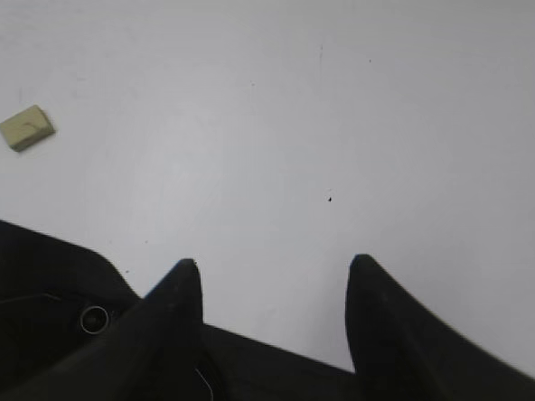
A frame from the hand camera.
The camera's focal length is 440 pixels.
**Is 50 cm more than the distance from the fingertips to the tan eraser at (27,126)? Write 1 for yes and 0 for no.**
1

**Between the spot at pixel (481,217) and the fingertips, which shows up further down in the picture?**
the fingertips

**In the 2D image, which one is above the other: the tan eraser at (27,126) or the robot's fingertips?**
the tan eraser at (27,126)

